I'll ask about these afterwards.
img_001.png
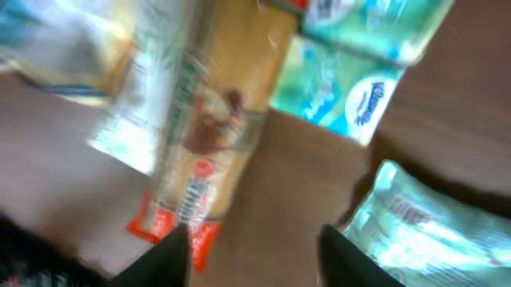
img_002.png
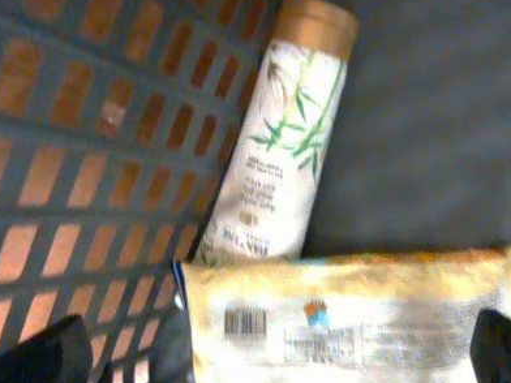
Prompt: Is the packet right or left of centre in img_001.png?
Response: right

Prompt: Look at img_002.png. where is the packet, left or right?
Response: right

